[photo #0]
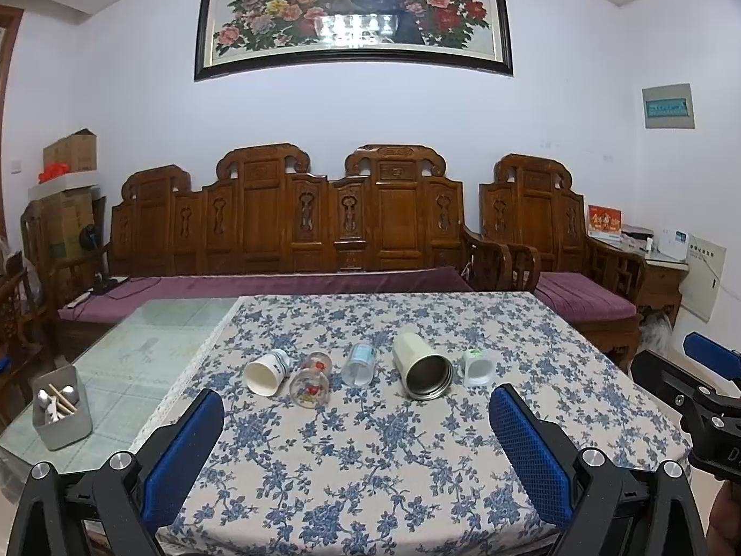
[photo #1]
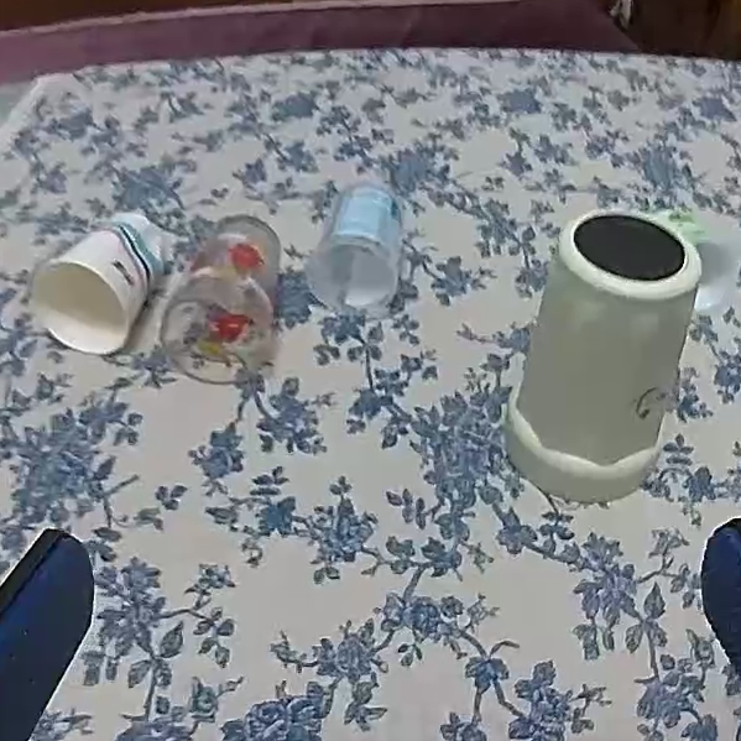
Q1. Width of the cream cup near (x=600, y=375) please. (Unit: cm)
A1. 7.6 centimeters

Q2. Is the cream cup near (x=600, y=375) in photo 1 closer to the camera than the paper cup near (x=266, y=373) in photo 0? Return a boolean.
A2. true

